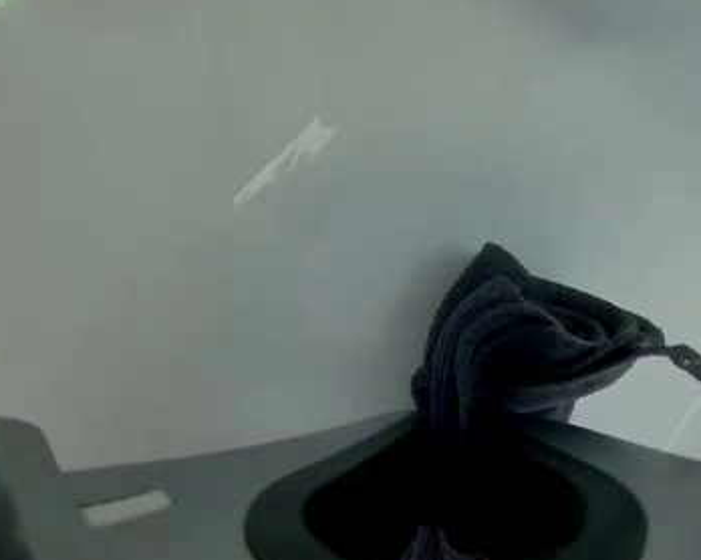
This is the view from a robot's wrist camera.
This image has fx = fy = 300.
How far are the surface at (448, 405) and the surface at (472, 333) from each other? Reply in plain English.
About 25 millimetres apart.

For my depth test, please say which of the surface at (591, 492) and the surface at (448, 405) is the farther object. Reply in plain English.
It would be the surface at (448, 405).

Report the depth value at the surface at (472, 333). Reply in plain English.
Approximately 93 millimetres.

